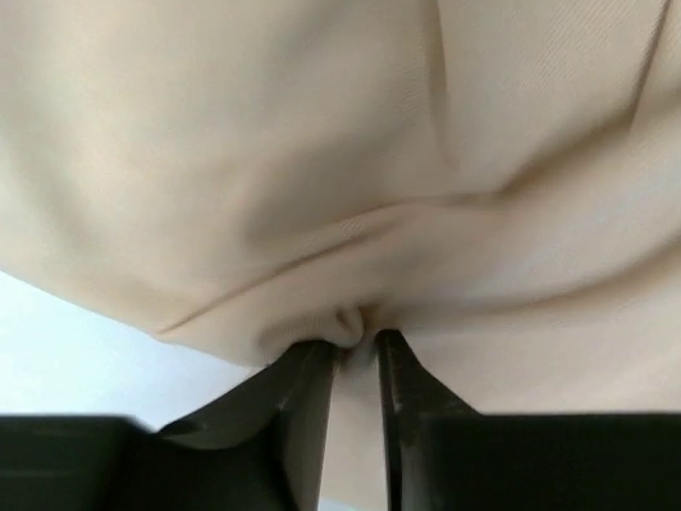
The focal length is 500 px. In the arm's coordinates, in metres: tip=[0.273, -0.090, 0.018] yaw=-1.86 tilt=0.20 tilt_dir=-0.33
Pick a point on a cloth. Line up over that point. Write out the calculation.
Cloth: pixel (525, 167)
Spot straight below the gripper: (353, 336)
Gap right in the image ≈ 0.042 m
Gap up in the image ≈ 0.053 m
Image right, in the arm's axes = (cos(yaw), sin(yaw)) = (cos(-1.86), sin(-1.86)) = (-0.285, -0.958)
Image up, in the arm's axes = (-sin(yaw), cos(yaw)) = (0.958, -0.285)
Move = gap right × image right + gap up × image up = 0.042 × (-0.285, -0.958) + 0.053 × (0.958, -0.285) = (0.039, -0.055) m
Target = tip + move = (0.273, -0.090) + (0.039, -0.055) = (0.312, -0.145) m
Length of the move = √(0.039² + (-0.055)²) = 0.067 m
Lined up before moving (within 0.02 m)? 0.067 ≥ 0.02, so no
